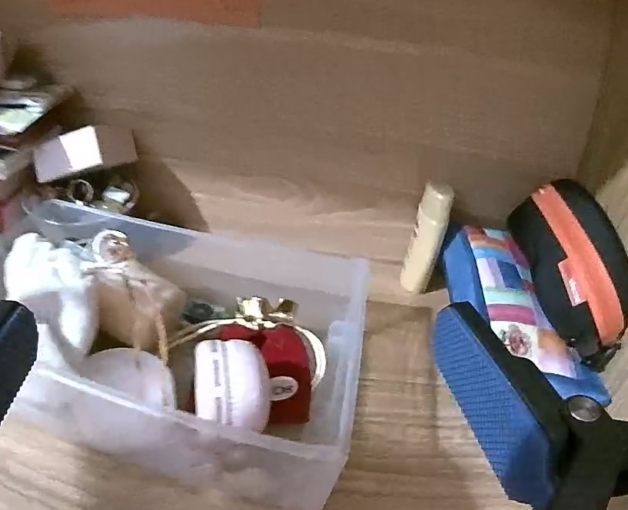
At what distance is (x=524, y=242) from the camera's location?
36.7cm

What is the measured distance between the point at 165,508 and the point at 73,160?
0.288 metres

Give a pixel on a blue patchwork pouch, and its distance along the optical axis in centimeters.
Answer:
[510,295], 33.5 centimeters

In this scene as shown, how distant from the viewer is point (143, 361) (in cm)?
27.9

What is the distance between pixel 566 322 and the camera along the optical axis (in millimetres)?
298

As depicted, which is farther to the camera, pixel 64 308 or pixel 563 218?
pixel 563 218

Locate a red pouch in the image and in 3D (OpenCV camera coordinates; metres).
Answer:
[290,360], at (-0.013, 0.068, 0.301)

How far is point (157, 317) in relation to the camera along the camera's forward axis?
29.6cm

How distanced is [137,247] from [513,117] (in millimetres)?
340

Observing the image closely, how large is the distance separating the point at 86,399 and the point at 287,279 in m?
0.173

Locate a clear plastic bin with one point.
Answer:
(340,402)

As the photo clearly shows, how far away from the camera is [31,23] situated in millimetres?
363

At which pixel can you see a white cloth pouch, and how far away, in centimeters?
[56,287], 24.5 centimeters

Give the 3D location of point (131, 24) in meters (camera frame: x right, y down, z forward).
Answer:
(-0.160, -0.203, 0.364)

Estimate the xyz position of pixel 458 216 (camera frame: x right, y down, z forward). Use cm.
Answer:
(13.9, -3.3, 44.2)

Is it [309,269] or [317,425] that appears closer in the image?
[317,425]

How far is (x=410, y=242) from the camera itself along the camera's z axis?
46.2cm

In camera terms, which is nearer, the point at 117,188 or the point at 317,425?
the point at 317,425

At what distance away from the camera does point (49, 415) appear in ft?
0.794

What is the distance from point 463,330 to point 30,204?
387mm

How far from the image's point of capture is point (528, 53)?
35.5 cm

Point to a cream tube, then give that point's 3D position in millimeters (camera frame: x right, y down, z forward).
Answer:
(425, 237), at (96, -13, 404)
